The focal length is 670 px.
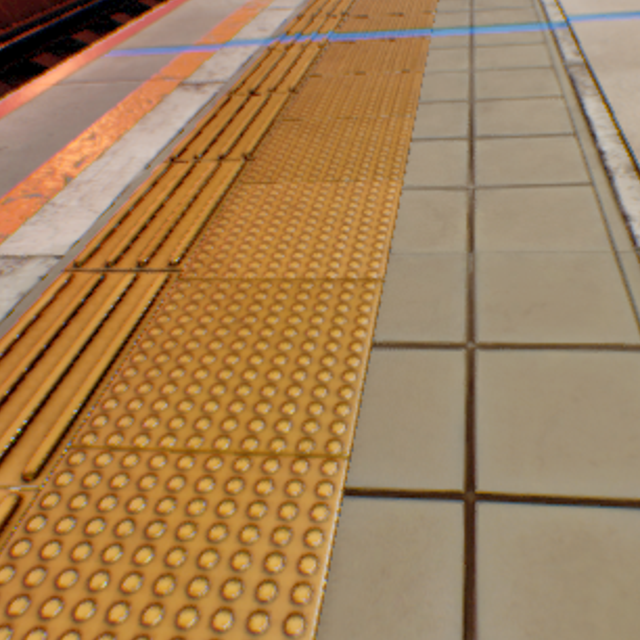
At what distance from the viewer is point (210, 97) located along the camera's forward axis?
8.89 feet

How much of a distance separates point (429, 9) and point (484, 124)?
1.72 metres

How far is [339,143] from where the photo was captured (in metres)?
2.16

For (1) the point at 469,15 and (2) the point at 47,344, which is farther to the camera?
(1) the point at 469,15

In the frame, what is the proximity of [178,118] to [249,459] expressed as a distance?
1765mm

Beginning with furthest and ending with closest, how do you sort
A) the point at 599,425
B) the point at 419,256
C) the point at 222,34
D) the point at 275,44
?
1. the point at 222,34
2. the point at 275,44
3. the point at 419,256
4. the point at 599,425

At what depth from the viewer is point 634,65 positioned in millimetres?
2344

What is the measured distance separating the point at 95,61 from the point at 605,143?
8.69 feet

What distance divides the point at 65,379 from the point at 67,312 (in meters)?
0.22

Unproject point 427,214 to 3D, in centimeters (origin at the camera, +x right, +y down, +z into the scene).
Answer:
(29, -28, 173)

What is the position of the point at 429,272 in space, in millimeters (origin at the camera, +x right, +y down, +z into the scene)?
(257, -113, 1515)

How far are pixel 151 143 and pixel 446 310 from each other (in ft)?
4.70

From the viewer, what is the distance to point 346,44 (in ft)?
10.2

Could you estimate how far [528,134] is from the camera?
204cm

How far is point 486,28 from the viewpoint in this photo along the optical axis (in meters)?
3.08

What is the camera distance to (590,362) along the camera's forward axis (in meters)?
1.22

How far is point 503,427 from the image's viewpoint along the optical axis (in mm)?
1135

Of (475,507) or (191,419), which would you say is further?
(191,419)

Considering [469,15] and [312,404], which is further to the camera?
[469,15]

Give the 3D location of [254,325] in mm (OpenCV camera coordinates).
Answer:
(-132, 2, 1447)

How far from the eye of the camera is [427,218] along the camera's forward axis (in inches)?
67.3

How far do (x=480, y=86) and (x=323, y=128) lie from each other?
0.67 metres

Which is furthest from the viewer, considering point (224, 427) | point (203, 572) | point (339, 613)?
point (224, 427)
